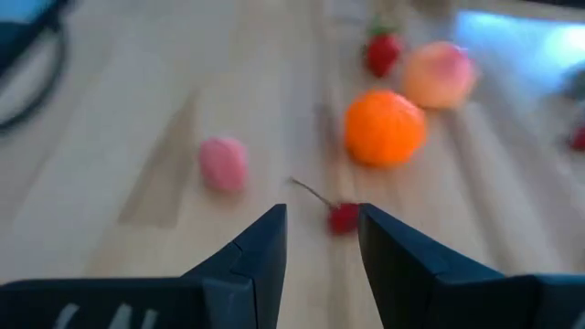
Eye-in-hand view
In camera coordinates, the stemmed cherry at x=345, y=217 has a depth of 174 mm.
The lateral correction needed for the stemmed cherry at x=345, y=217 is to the right.
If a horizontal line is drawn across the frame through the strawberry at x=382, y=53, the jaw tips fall below it.
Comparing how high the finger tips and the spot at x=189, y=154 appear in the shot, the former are lower.
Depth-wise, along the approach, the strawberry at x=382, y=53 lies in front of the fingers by 177 mm.
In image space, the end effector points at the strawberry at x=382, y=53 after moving up.
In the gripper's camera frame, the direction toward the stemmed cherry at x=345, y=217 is down.
